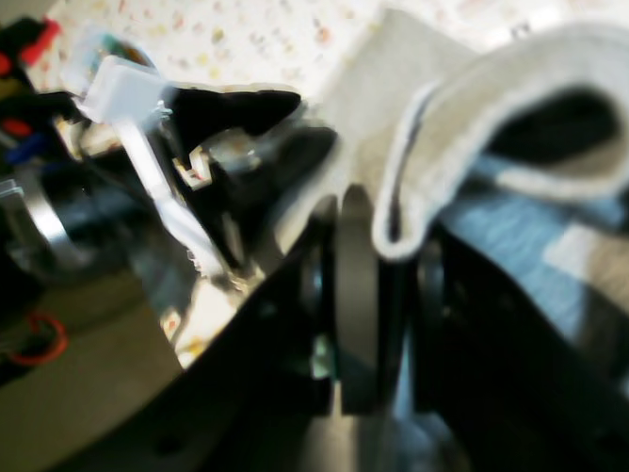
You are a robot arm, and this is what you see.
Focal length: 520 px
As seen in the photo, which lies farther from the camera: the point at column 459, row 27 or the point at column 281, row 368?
point at column 459, row 27
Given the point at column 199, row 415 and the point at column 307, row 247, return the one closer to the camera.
point at column 199, row 415
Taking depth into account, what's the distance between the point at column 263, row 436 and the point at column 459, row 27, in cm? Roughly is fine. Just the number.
30
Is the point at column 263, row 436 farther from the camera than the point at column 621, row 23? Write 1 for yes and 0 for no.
0
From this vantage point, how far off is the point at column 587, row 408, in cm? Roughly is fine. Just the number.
6
